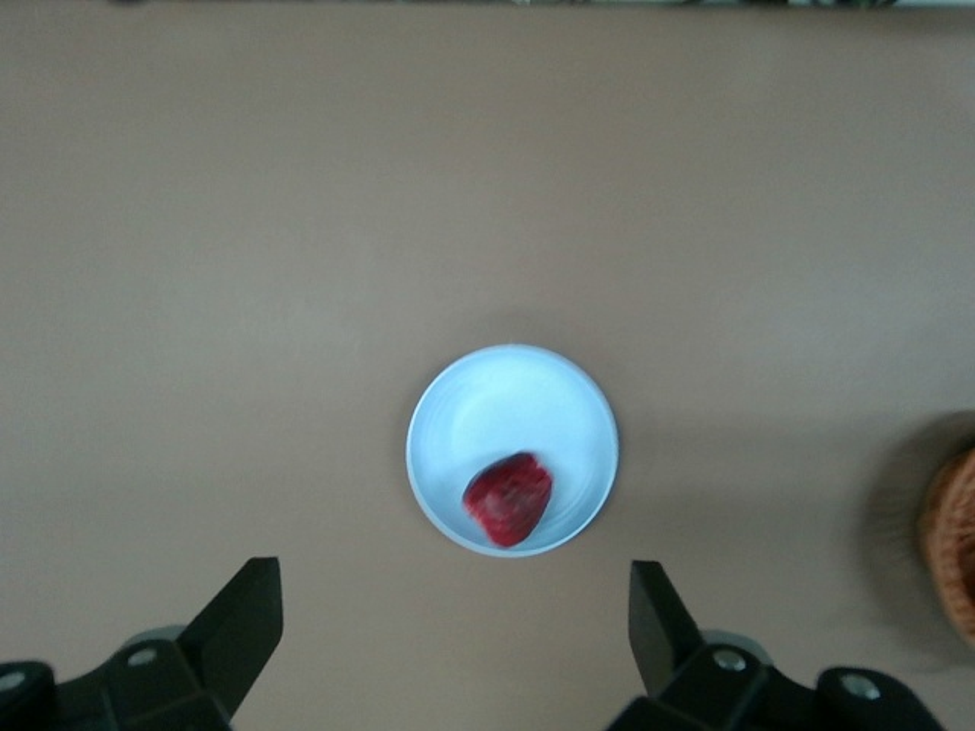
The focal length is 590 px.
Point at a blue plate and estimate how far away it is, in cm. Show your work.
Pixel: (509, 399)
Opposite edges: (407, 450), (617, 450)
Size in pixels = 617 − 407 = 210 px
Actual size ≈ 20.0 cm
Distance = focal length × actual size / size in pixels = 590 × 20.0 / 210 = 56.2 cm
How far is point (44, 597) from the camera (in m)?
0.603
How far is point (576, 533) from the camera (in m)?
0.553
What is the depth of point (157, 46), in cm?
60.0
